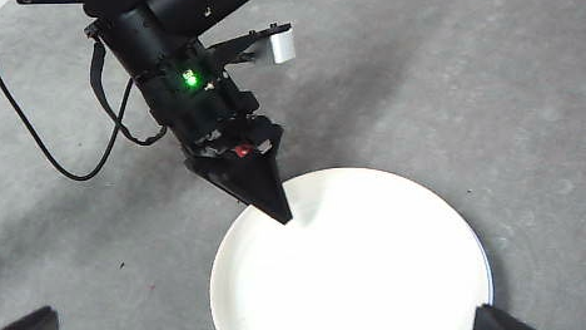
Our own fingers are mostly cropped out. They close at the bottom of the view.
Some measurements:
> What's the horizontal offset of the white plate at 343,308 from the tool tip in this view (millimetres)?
Right 60 mm.
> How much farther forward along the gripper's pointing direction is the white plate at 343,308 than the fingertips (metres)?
Approximately 0.268 m.
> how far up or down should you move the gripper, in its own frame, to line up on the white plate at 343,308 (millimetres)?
Down 172 mm.
